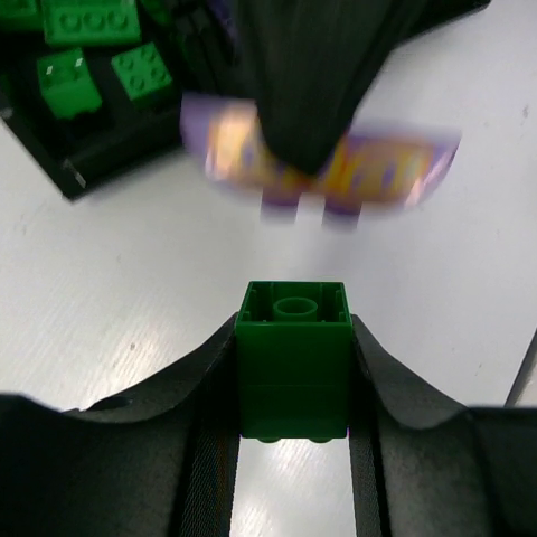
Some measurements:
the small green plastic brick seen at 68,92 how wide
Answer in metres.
Just about 0.032 m.
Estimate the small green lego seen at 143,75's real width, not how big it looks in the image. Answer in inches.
Just about 1.3 in.
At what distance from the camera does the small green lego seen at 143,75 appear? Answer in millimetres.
Somewhere near 308 mm.
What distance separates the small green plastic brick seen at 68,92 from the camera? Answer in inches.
11.3 in from the camera.
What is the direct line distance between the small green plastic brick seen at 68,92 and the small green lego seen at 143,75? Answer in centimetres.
Approximately 5.1 cm.
